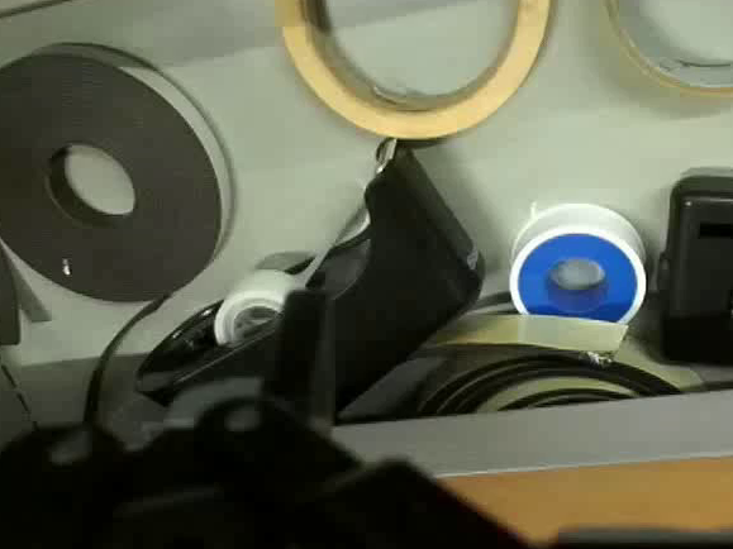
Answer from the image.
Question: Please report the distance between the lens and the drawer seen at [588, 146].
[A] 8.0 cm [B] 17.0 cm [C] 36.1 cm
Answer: C

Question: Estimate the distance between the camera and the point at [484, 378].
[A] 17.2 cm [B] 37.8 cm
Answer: B

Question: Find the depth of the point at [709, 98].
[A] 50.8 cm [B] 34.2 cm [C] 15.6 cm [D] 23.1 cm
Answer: B

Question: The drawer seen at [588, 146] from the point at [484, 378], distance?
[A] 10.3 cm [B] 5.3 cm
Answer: A

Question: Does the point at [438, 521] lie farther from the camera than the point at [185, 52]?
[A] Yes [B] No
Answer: B

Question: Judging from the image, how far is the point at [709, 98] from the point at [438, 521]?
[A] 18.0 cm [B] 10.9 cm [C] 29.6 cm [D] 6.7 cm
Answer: C

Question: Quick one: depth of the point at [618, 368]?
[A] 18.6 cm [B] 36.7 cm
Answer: B

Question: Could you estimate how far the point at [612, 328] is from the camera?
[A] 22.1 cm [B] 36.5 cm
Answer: B

